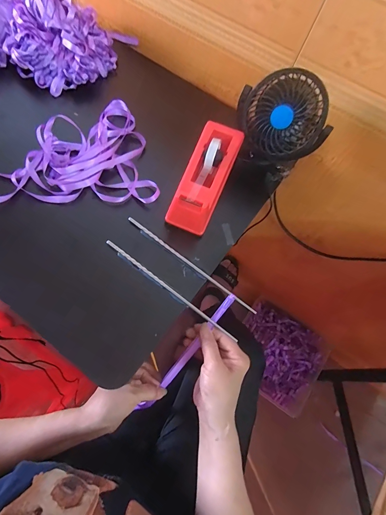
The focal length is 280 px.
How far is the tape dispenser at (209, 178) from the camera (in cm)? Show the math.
Endpoints: (227, 125), (182, 229)
Real span ≈ 16.6 cm
Span in pixels = √((227 − 182)² + (229 − 125)²) = 113 px
Distance from the camera = focal length × real span / span in pixels = 280 × 16.6 / 113 = 41.1 cm
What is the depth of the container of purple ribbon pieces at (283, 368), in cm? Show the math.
Endpoints: (243, 322), (319, 373)
Real span ≈ 31.9 cm
Span in pixels = √((319 − 243)² + (373 − 322)²) = 92 px
Distance from the camera = focal length × real span / span in pixels = 280 × 31.9 / 92 = 97.1 cm
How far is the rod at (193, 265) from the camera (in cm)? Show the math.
Endpoints: (128, 218), (256, 313)
Real span ≈ 22.8 cm
Span in pixels = √((256 − 128)² + (313 − 218)²) = 159 px
Distance from the camera = focal length × real span / span in pixels = 280 × 22.8 / 159 = 40.2 cm
